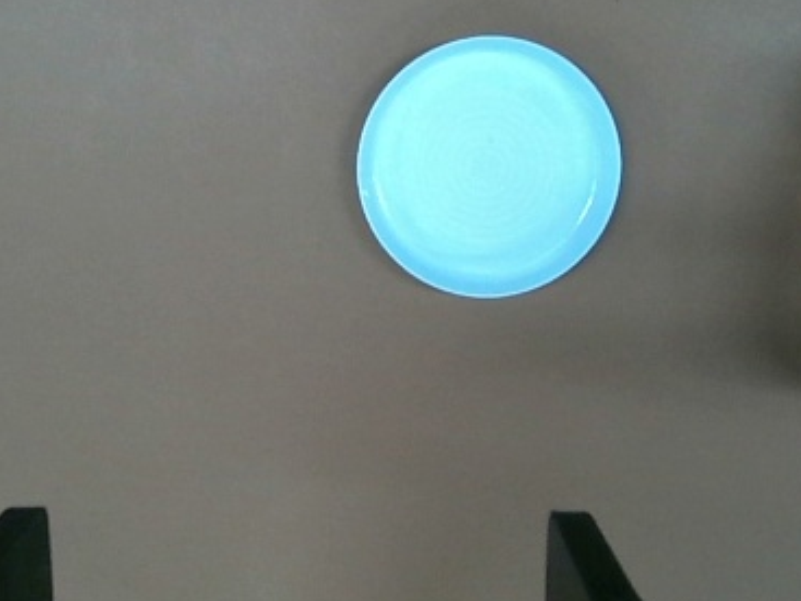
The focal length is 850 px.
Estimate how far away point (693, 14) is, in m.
0.590
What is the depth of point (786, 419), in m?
0.629
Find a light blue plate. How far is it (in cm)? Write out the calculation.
Position in the image: (490, 142)
Opposite edges: (358, 167), (621, 167)
Span in the image = 621 - 358 = 263 px
True span ≈ 18.7 cm
Depth = focal length * true span / span in the image = 850 * 18.7 / 263 = 60.4 cm
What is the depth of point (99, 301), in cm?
65.8
